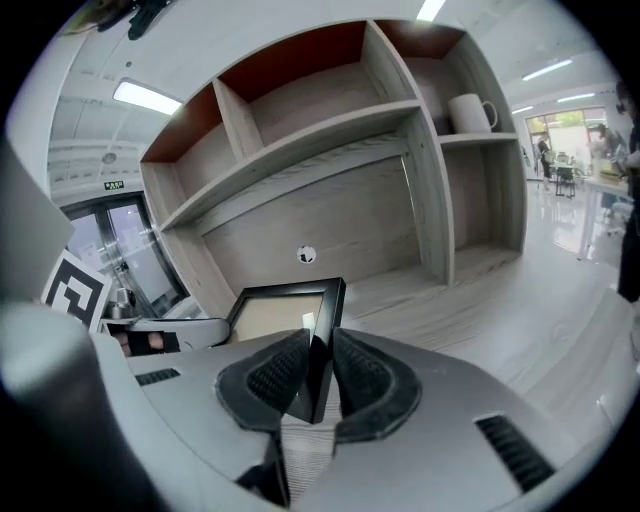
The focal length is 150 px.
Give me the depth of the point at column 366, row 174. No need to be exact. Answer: It's roughly 32 cm from the lens.
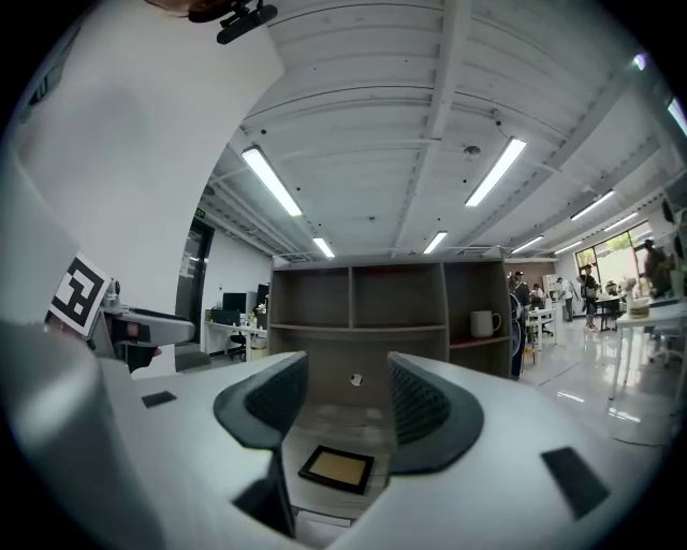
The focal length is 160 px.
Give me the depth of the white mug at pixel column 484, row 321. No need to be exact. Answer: It's roughly 45 cm from the lens.
